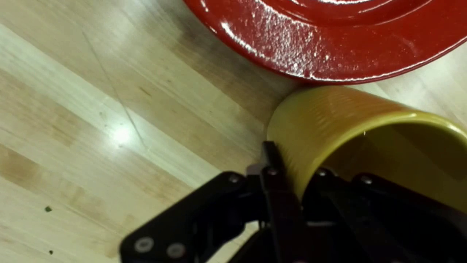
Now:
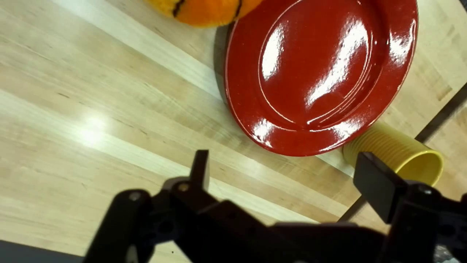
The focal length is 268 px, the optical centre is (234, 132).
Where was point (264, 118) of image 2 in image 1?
out of view
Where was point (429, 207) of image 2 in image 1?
on the gripper
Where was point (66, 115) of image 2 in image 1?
out of view
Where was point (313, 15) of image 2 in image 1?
out of view
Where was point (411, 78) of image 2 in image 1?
out of view
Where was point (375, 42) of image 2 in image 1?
out of view
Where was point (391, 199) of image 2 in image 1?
on the gripper
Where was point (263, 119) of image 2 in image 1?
out of view
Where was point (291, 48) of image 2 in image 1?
out of view
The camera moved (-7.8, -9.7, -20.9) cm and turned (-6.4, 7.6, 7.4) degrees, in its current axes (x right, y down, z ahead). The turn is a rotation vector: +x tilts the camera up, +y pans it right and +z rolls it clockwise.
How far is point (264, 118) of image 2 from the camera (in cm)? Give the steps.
Match in image 1: out of view, so can't triangulate
Depth: about 35.5 cm
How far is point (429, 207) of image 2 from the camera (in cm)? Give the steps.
Match in image 1: it moves with the camera, so can't triangulate
Depth: about 10.1 cm
